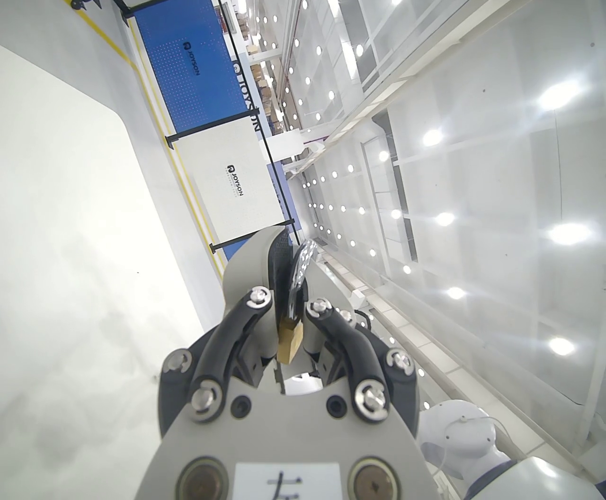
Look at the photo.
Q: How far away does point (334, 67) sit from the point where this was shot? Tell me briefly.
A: About 23.6 ft.
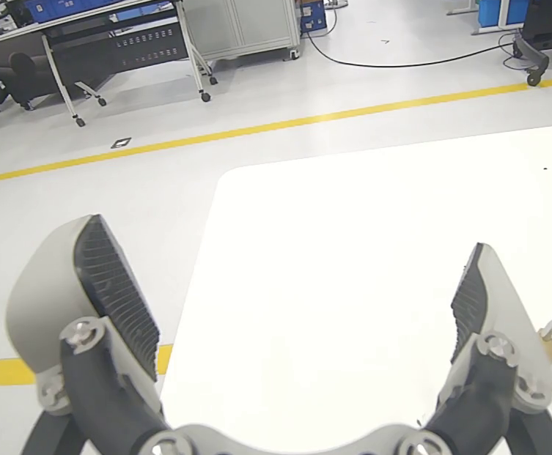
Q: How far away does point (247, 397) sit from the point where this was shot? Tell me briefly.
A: About 0.9 ft.
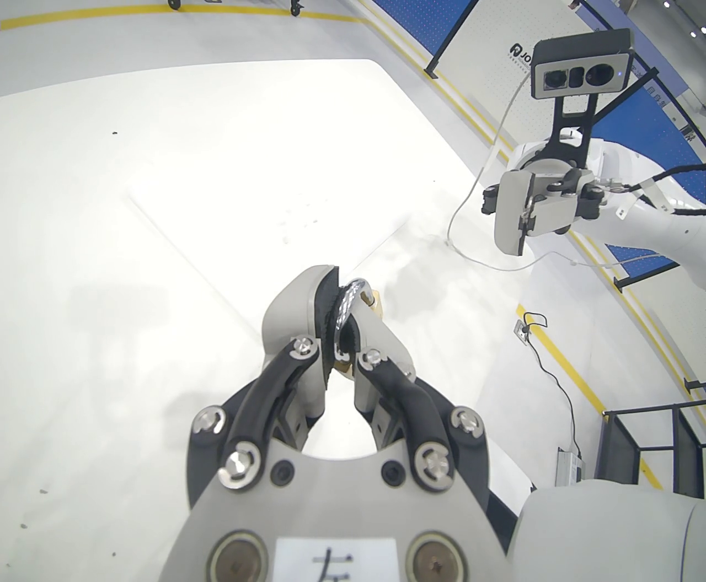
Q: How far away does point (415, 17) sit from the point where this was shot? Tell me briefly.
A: About 7.1 ft.
